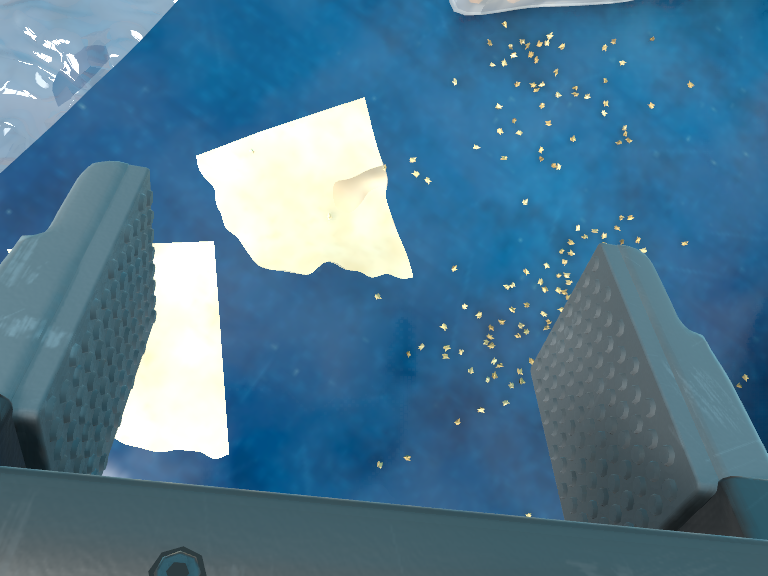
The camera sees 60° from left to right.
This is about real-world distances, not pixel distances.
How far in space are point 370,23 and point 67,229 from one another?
164 millimetres

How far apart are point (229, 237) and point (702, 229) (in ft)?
0.560

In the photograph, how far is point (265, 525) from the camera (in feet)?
0.207

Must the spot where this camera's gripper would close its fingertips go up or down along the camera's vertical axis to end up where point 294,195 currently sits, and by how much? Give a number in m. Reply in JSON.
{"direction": "up", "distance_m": 0.029}

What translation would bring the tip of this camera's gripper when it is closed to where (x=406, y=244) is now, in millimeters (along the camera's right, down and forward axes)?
(11, -14, 94)

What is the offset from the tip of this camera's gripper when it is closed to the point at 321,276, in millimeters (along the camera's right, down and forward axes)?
(-17, -3, 87)

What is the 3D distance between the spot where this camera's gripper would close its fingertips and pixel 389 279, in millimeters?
91

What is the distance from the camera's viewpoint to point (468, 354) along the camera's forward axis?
224 mm

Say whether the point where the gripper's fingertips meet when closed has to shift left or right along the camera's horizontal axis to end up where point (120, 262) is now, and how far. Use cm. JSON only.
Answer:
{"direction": "left", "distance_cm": 3.6}

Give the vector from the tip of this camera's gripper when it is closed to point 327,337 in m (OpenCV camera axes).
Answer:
(-0.015, 0.017, 0.086)

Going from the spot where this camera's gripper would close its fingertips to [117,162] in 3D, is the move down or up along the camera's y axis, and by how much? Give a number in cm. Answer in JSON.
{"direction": "up", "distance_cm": 2.0}

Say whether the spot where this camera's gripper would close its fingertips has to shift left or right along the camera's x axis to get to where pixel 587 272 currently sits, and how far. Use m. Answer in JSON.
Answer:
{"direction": "right", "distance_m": 0.043}

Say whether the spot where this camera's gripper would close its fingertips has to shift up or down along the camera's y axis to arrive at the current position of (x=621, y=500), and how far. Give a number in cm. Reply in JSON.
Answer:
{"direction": "down", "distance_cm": 3.4}

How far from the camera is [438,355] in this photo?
22.3 centimetres

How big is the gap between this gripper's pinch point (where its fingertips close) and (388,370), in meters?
0.093

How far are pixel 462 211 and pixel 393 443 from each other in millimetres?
82

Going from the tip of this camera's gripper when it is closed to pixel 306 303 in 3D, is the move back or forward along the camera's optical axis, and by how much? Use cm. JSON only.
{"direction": "forward", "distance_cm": 8.6}

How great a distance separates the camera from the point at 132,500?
0.204ft

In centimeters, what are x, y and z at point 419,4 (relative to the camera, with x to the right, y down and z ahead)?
(1.3, -10.1, 23.5)

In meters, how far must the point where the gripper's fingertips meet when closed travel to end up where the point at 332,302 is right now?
0.088
